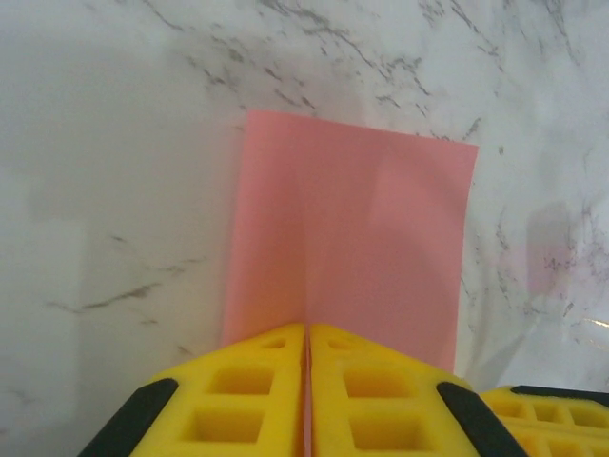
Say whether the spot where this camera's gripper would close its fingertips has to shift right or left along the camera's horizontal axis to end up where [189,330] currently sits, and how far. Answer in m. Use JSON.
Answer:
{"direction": "left", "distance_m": 0.024}

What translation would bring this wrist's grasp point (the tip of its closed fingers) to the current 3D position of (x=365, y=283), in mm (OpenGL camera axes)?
(17, 13, -13)

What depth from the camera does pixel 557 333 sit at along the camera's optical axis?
20.8cm

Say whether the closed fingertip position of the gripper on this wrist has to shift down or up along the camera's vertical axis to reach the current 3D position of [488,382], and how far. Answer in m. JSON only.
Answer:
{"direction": "down", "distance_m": 0.039}

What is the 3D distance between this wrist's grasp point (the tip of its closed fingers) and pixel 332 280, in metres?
0.02

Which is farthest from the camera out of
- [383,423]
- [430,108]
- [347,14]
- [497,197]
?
[497,197]

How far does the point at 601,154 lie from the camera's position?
0.736ft

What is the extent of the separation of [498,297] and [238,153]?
0.440 ft

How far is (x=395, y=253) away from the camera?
0.12 metres

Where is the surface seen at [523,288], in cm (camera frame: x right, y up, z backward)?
(10.4, -2.9, -17.4)

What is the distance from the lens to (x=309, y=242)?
0.09 meters

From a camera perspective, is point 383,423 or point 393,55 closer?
point 383,423

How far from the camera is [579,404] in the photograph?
0.442ft

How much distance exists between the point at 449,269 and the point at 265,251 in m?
0.08

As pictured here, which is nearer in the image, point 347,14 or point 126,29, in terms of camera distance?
point 126,29

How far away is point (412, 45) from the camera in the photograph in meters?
0.11

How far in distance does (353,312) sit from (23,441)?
0.250 feet

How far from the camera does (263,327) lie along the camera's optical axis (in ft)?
0.28

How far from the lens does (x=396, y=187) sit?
0.11 meters

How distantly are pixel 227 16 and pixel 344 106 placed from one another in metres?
0.04

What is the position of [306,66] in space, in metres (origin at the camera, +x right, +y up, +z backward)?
(0.001, 0.038, -0.088)

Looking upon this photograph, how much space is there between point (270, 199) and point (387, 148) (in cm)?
4.2

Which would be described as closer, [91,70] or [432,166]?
[91,70]

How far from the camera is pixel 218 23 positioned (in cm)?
7.4

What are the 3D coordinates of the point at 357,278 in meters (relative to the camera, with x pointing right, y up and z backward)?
(0.015, -0.015, -0.106)

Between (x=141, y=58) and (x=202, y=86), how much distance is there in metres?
0.01

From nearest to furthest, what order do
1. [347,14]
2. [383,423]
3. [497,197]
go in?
1. [383,423]
2. [347,14]
3. [497,197]
